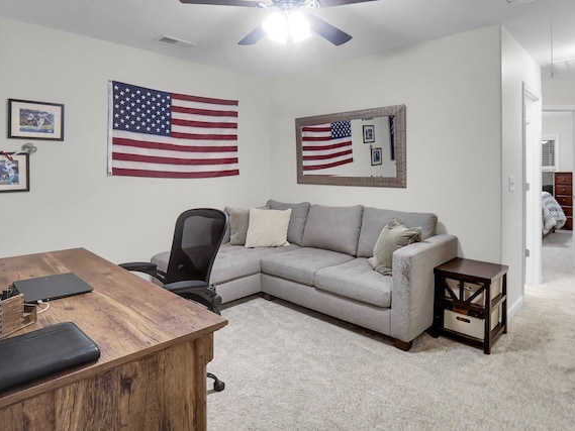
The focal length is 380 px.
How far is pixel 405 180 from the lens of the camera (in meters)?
3.70

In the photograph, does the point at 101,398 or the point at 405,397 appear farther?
the point at 405,397

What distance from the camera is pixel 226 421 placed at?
197cm

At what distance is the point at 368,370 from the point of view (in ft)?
8.05

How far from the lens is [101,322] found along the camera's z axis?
125 cm

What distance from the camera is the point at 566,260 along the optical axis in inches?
209

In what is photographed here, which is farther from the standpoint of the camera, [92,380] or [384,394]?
[384,394]

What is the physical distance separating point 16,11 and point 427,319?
12.4 ft

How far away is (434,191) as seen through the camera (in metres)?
3.51

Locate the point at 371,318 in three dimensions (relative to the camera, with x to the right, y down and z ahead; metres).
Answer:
(0.62, 0.77, 2.86)

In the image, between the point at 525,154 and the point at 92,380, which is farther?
the point at 525,154

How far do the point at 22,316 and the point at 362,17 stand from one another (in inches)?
114

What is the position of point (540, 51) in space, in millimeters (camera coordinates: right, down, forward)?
(2450, -1587, 3719)

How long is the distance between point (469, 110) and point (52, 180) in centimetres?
354

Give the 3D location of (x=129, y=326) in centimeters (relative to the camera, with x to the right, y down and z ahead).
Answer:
(-50, 35, 121)

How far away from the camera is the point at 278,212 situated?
4.25 m

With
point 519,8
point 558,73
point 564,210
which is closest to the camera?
point 519,8

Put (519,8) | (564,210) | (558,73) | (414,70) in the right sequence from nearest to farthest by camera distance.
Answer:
1. (519,8)
2. (414,70)
3. (558,73)
4. (564,210)

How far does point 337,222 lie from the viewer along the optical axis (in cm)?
389

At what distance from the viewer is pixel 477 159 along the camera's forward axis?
3.21 meters

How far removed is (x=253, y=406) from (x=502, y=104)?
290 centimetres

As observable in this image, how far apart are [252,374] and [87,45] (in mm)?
3046

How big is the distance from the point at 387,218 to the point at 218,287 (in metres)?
1.67
